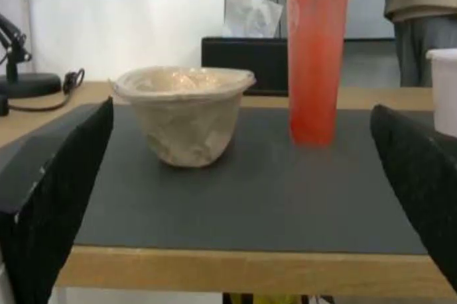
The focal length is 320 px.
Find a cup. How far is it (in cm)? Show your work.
Location: (317, 35)
Endpoints: (287, 14), (345, 21)
Size in the image = √((345 − 287)² + (21 − 14)²) = 58 px
Real size ≈ 7.0 cm
Distance from the camera = focal length × real size / size in the image = 320 × 7.0 / 58 = 38.6 cm
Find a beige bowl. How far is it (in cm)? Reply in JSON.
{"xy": [185, 114], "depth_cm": 29.8}
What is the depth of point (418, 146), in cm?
9.8
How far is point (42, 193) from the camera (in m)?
0.082
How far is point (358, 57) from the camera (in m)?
2.598
